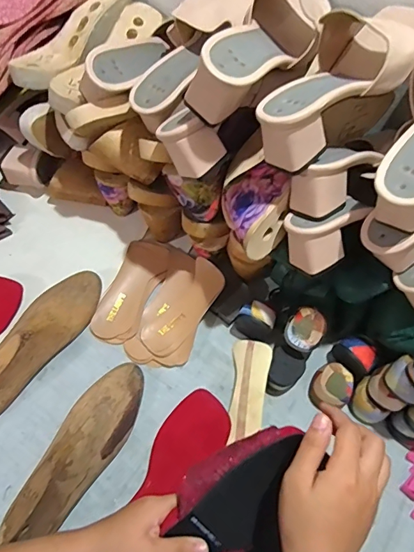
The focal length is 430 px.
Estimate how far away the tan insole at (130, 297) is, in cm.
64.2
